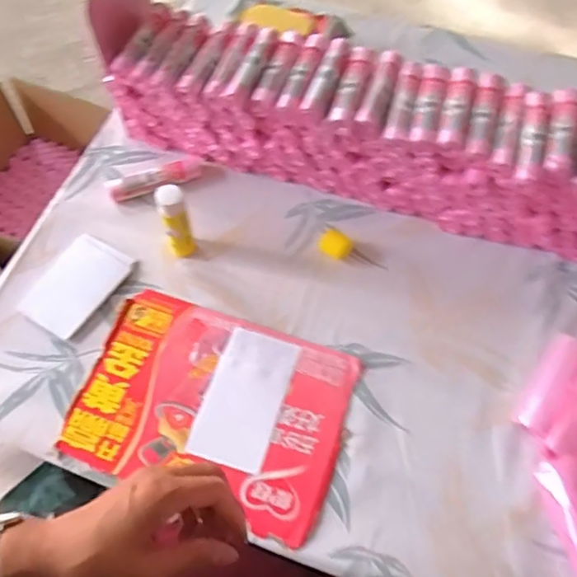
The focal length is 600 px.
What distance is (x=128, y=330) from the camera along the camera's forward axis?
0.691 m

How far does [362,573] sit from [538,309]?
1.152 feet

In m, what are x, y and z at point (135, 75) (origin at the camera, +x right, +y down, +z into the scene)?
(-0.181, -0.252, 0.714)

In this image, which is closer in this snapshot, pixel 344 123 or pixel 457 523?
pixel 457 523

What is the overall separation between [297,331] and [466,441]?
0.214 meters

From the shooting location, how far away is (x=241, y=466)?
610 millimetres

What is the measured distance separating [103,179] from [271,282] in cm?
27.6

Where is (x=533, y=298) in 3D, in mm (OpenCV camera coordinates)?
(285, 12, 702)

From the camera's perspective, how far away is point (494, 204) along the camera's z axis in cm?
68.0

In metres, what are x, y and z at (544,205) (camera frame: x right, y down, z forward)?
(0.282, -0.091, 0.664)

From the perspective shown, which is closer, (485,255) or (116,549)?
(116,549)

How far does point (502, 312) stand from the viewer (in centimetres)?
69.1

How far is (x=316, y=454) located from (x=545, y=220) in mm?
364

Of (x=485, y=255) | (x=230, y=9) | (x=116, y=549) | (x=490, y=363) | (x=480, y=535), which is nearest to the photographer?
(x=116, y=549)

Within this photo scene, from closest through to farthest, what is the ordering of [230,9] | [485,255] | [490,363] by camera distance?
[490,363] → [485,255] → [230,9]

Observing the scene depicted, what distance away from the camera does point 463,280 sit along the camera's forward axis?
0.718 metres

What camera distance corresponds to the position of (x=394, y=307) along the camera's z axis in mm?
702

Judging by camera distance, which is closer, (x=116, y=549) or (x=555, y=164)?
(x=116, y=549)

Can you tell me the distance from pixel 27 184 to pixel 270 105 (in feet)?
2.282

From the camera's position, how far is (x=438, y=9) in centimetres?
170.5

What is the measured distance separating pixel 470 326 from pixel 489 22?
132.2cm

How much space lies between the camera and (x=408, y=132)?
65.7 cm

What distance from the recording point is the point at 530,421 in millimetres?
614
